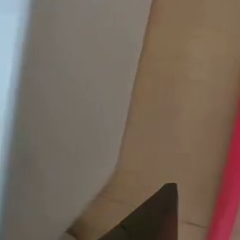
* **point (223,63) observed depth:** 12.2 centimetres
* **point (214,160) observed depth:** 12.7 centimetres
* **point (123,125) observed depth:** 13.8 centimetres
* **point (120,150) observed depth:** 14.1 centimetres
